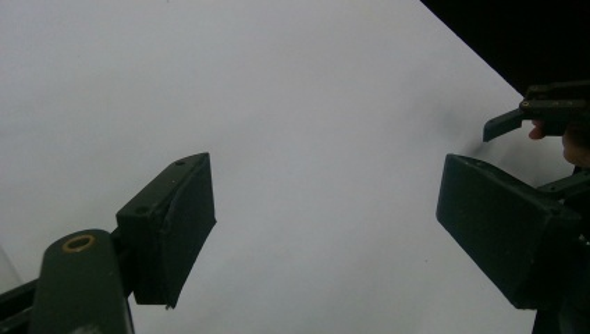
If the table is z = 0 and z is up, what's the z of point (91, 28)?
About 0.0 centimeters.
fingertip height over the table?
About 12.1 centimeters.
